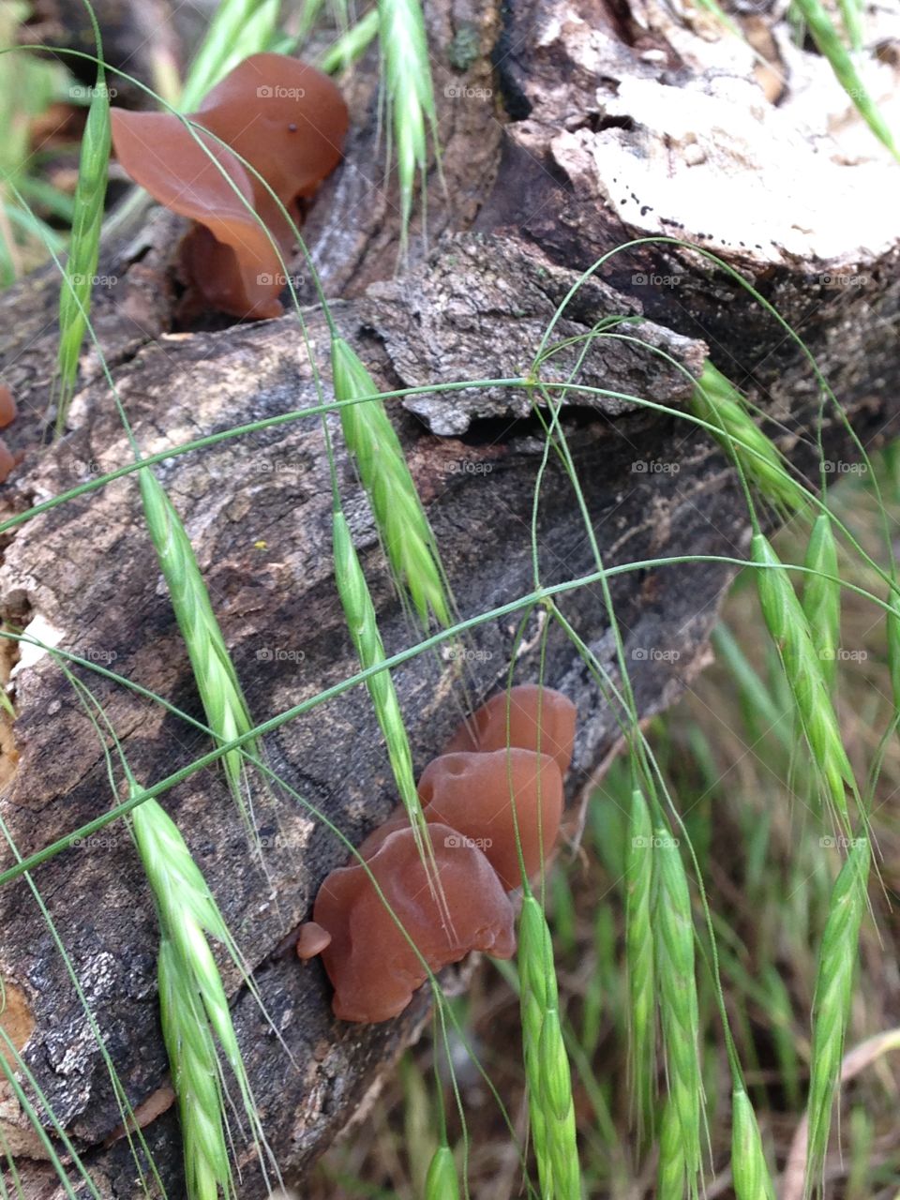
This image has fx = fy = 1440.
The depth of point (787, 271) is 15.8cm.
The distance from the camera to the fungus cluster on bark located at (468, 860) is 15.0cm.
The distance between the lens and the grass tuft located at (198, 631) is 14.1cm.
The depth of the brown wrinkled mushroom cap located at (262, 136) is 18.1cm.
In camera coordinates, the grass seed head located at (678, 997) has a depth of 13.8cm.
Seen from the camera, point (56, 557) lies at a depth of 15.2cm.
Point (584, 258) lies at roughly 15.9cm from the camera.
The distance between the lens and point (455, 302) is 16.2cm.
